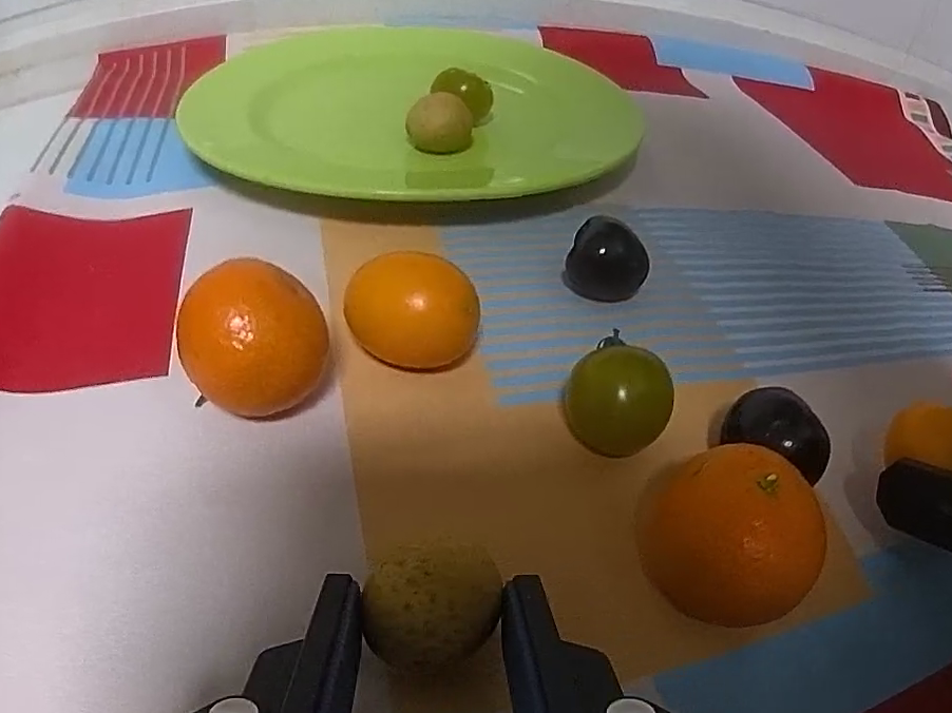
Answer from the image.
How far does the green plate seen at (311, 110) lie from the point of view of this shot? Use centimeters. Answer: It's roughly 28.1 centimeters from the lens.
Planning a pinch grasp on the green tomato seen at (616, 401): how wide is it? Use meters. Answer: It's about 0.029 meters across.
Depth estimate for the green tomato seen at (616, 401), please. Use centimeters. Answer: Close to 15.0 centimeters.
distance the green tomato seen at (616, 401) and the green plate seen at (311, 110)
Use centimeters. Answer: It's about 22.1 centimeters.
